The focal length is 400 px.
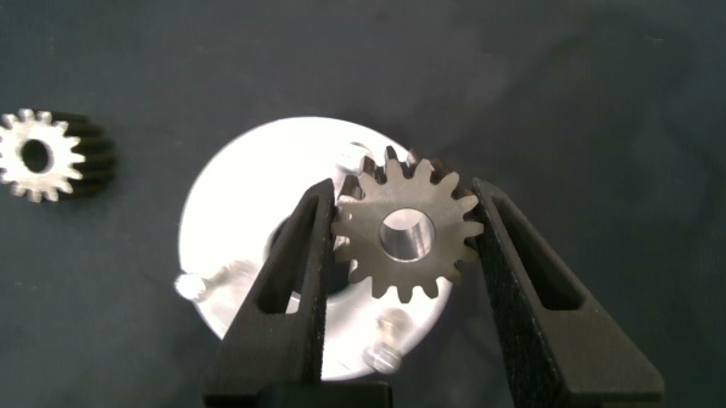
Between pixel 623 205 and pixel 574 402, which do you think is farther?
pixel 623 205

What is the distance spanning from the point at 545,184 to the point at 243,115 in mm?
158

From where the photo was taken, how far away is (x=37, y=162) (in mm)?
184

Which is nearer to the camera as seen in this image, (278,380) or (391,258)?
(278,380)

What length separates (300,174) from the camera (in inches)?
7.82

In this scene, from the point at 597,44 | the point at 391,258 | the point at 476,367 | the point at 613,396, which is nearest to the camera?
the point at 613,396

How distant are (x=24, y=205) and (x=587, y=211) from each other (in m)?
0.30

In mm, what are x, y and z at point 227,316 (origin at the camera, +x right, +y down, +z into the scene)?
(-72, 60, 209)

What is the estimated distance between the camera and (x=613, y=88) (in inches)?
7.70

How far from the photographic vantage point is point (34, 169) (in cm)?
18.2

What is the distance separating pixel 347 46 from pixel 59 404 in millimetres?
257

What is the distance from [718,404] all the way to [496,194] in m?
0.23

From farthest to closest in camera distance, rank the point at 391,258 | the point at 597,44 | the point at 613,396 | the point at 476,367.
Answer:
1. the point at 476,367
2. the point at 597,44
3. the point at 391,258
4. the point at 613,396

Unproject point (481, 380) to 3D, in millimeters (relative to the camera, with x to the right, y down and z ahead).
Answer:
(67, 99, 219)

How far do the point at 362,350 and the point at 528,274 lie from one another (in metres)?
0.14

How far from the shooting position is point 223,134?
0.20 metres

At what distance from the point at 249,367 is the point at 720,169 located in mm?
247

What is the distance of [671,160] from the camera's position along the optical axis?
200mm

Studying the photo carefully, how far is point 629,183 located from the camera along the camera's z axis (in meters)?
0.20

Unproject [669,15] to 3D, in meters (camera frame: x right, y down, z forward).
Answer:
(0.149, -0.092, 0.191)

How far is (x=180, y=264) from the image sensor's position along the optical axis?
0.695ft

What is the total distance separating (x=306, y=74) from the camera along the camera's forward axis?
0.20 meters

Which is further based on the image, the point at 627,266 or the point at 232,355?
the point at 627,266
